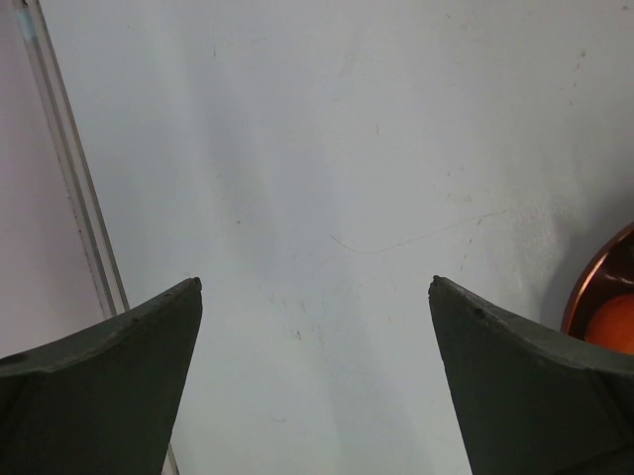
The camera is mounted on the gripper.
Taking depth into account, the surface at (20,176) and the surface at (134,110) are 5.4 in apart.
The surface at (236,374) appears at a camera distance of 15.7 in.
Seen from the camera, the surface at (219,243) lies at a depth of 15.4 in.
From the surface at (236,374) to the surface at (414,36) it is 14.7 in.
A straight line from the surface at (219,243) to the surface at (597,308) would be 13.8 in long.
Between the surface at (35,460) and the surface at (597,308), the one lying at greater depth is the surface at (597,308).
